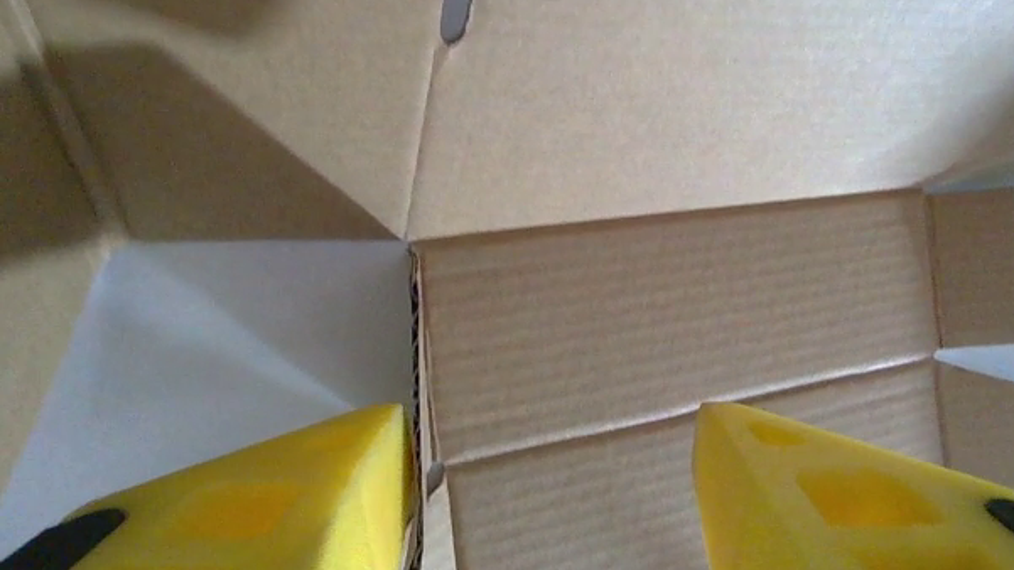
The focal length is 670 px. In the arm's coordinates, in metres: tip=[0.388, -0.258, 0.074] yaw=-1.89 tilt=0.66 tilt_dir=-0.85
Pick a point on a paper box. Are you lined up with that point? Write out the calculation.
Paper box: pixel (766, 263)
Going straight down, the gripper lands at: (460, 378)
Offset right in the picture ~ 0.081 m
Offset up in the picture ~ 0.024 m
Picture right, in the arm's axes = (cos(yaw), sin(yaw)) = (cos(-1.89), sin(-1.89)) = (-0.314, -0.949)
Picture up, in the arm's axes = (-sin(yaw), cos(yaw)) = (0.949, -0.314)
Move = offset right * picture right + offset up * picture up = 0.081 * (-0.314, -0.949) + 0.024 * (0.949, -0.314) = (-0.003, -0.084) m
Target = tip + move = (0.388, -0.258) + (-0.003, -0.084) = (0.385, -0.342) m
Length of the move = sqrt((-0.003)**2 + (-0.084)**2) = 0.084 m
Lined up (within 0.02 m)? 0.084 >= 0.02, so no
